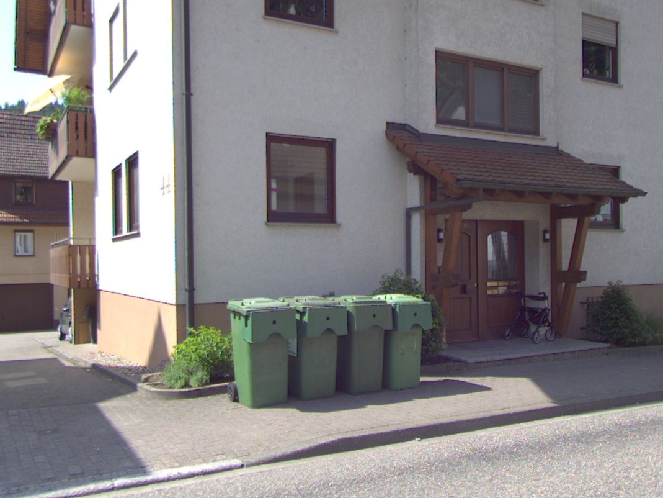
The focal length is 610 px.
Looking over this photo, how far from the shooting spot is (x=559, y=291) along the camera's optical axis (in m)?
10.9

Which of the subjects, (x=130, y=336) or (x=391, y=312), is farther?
(x=130, y=336)

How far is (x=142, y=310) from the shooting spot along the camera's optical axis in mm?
9399

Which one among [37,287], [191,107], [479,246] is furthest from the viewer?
[37,287]

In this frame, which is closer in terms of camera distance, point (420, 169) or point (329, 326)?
point (329, 326)

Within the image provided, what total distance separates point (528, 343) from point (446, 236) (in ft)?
7.29

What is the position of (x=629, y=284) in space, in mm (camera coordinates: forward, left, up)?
(12921, -6204, -714)

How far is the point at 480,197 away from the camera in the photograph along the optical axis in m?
10.4

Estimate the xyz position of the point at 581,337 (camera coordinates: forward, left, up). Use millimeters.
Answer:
(10310, -4164, -1421)

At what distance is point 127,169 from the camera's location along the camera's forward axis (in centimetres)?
1065

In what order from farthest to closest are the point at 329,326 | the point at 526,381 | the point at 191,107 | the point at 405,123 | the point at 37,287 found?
the point at 37,287 > the point at 405,123 > the point at 191,107 > the point at 526,381 > the point at 329,326

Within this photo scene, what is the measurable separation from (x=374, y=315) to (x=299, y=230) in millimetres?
2448

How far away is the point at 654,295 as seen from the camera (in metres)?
13.3

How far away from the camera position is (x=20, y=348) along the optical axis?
1471cm

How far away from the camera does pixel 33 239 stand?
31427mm

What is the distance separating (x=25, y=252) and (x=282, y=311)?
1152 inches

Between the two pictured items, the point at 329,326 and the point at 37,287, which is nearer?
the point at 329,326

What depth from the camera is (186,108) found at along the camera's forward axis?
8.12 m

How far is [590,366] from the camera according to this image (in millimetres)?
8745

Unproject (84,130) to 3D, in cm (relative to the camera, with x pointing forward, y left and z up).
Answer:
(1341, 548, 253)

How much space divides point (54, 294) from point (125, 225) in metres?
24.0

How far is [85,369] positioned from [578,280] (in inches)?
360

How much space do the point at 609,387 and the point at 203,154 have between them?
585cm
